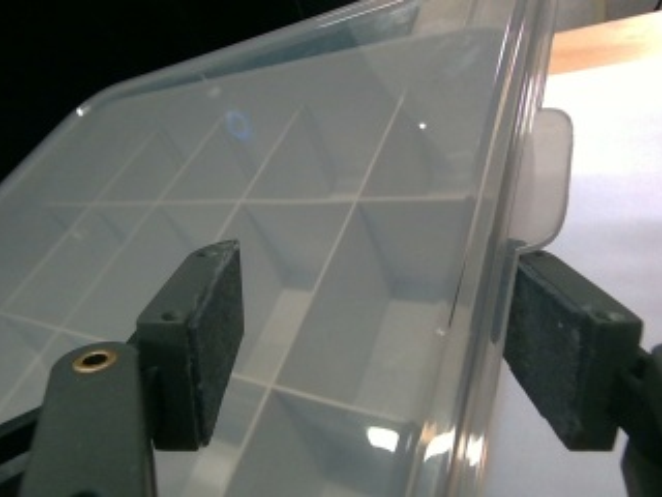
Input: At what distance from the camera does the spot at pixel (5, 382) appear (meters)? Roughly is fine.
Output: It's 0.20 m away.
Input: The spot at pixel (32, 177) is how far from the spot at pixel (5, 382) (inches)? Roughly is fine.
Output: Around 7 in, point to point.
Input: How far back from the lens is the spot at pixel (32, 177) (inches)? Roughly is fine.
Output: I'd estimate 13 in.
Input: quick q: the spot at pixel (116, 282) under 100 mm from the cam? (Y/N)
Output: N
